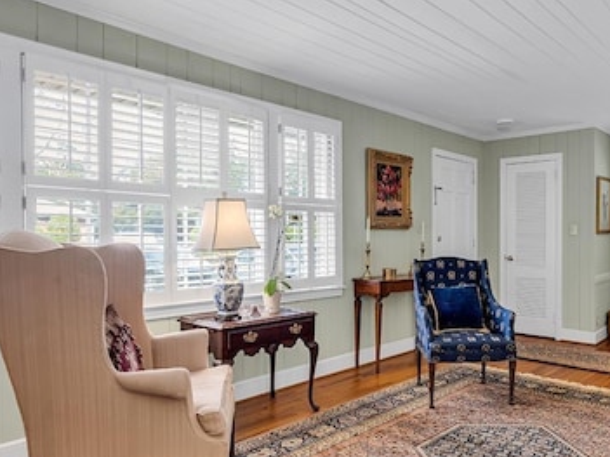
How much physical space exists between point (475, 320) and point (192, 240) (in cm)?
208

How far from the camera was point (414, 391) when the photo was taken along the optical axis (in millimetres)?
3773

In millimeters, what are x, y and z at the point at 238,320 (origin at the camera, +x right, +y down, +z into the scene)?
(-365, 544, 3191)

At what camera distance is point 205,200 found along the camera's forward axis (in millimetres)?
3485

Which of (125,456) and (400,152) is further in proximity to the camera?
(400,152)

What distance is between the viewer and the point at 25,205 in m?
2.96

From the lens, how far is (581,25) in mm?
2892

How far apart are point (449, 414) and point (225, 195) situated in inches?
81.9

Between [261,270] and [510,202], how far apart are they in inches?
133

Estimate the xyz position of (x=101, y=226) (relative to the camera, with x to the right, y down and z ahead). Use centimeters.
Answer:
(-112, 0, 321)

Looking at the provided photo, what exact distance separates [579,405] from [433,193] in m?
2.68

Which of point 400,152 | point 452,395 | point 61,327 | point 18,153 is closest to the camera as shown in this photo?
point 61,327

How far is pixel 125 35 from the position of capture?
133 inches

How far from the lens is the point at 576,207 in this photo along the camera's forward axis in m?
5.36

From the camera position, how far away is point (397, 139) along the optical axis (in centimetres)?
504

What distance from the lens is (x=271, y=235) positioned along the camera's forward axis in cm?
404

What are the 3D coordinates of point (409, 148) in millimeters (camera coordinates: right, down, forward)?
(1050, -786, 5160)

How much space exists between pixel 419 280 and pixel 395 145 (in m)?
1.65

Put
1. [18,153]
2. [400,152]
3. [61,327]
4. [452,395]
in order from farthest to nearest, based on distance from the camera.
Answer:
[400,152]
[452,395]
[18,153]
[61,327]

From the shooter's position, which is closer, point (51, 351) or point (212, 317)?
point (51, 351)

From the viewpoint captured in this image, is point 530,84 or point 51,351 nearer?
point 51,351

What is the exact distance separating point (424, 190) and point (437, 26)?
2434 millimetres

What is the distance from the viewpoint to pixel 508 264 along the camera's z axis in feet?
19.5
